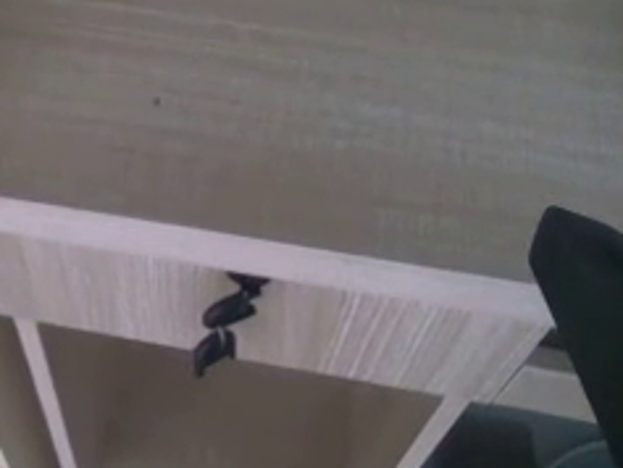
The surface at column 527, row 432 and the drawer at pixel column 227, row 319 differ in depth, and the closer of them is the drawer at pixel column 227, row 319.
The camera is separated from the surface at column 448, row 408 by fifty-six centimetres.
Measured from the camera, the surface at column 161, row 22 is forty-four centimetres away.
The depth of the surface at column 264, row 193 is thirty-nine centimetres.
